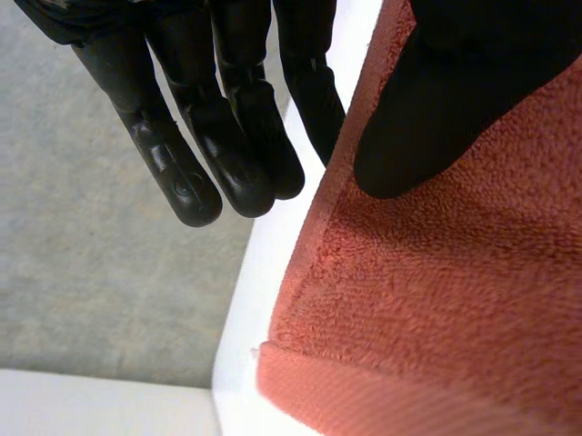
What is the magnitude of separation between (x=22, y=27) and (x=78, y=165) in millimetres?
178

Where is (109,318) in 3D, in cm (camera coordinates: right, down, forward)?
(-26.3, 14.1, 51.2)

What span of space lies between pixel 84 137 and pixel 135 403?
361 mm

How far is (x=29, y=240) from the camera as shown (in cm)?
46.8

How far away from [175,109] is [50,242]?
24.8cm

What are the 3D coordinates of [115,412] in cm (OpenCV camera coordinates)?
(-21.7, 23.7, 43.6)

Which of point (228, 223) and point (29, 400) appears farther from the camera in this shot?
point (228, 223)

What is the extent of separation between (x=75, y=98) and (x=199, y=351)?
406 millimetres

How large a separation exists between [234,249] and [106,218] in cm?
18.7

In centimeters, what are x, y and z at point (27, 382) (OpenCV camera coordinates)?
(-33.5, 20.6, 44.9)

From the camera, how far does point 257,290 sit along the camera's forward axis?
0.467m

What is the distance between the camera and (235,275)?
567 mm

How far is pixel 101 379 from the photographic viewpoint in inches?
19.58

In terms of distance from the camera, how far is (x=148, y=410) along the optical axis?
0.460m

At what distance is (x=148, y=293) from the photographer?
0.527 meters

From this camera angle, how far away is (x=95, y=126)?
1.578 ft

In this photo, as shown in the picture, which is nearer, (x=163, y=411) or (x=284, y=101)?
(x=163, y=411)

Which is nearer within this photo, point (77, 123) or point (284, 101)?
point (77, 123)

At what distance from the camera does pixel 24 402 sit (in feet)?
1.357

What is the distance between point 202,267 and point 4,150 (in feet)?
0.973

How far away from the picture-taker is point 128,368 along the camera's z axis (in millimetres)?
527
